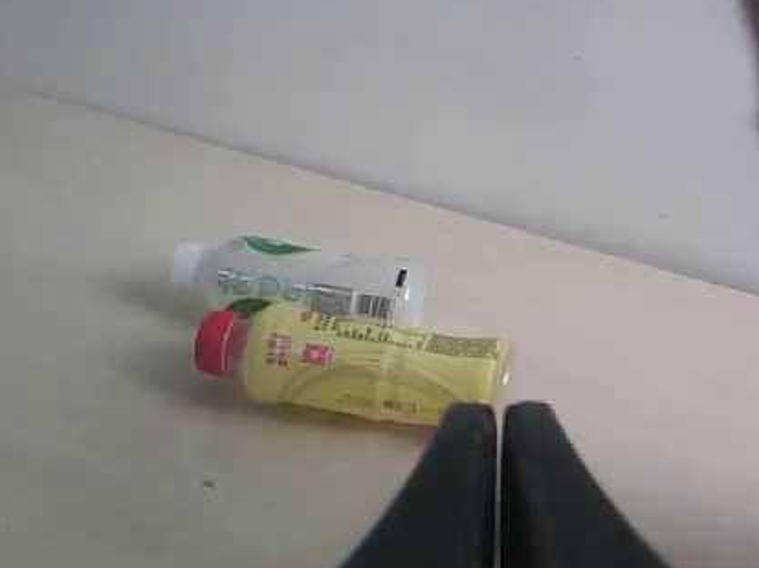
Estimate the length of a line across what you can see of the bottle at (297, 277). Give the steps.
Actual size ≈ 17.7 cm
Edges: (173, 268), (423, 287)
Size in the image = √((423 - 173)² + (287 - 268)²) = 251 px
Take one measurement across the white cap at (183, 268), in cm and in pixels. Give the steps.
Actual size ≈ 3.2 cm
Edges: (175, 286), (194, 245)
Size in the image = √((194 - 175)² + (286 - 245)²) = 45 px
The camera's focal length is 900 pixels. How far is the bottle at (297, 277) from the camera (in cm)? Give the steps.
Distance = focal length · actual size / size in the image = 900 · 17.7 / 251 = 63.5 cm
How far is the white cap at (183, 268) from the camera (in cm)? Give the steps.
Distance = focal length · actual size / size in the image = 900 · 3.2 / 45 = 64.0 cm
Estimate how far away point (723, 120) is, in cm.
71.4
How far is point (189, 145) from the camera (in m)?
0.915
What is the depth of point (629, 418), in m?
0.599
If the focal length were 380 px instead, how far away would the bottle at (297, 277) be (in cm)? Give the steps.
Distance = focal length · actual size / size in the image = 380 · 17.7 / 251 = 26.8 cm
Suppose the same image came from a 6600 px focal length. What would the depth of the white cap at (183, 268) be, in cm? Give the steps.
Distance = focal length · actual size / size in the image = 6600 · 3.2 / 45 = 469.3 cm
